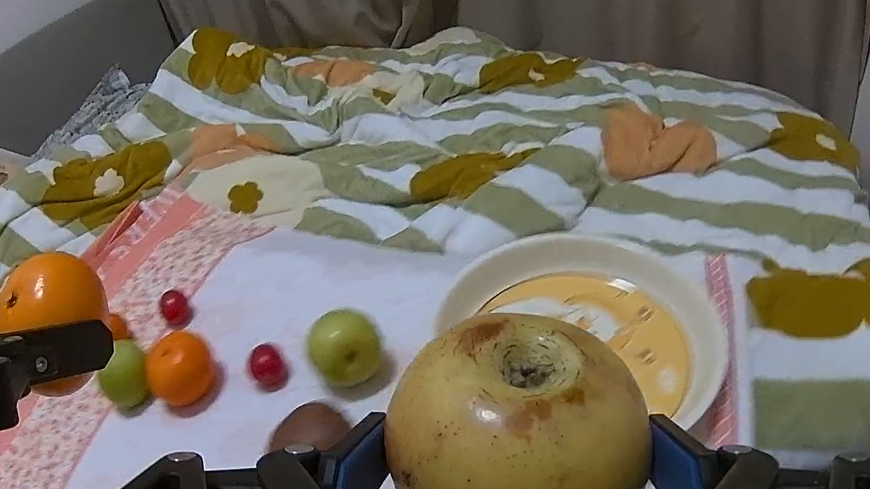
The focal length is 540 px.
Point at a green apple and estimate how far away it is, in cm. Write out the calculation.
Position in the image: (346, 347)
Edges: (326, 312), (364, 384)
Apparent size = √((364 − 326)² + (384 − 312)²) = 81 px
Real size ≈ 5.5 cm
Distance from the camera = focal length × real size ÷ apparent size = 540 × 5.5 ÷ 81 = 36.7 cm
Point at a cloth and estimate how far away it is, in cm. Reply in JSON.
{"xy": [73, 441], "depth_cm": 32.5}
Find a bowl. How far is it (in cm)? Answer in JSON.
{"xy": [711, 312], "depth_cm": 36.2}
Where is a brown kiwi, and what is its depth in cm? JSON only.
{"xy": [310, 425], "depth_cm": 30.2}
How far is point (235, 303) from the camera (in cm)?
43.5
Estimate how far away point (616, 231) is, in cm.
79.2
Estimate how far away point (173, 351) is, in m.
0.340
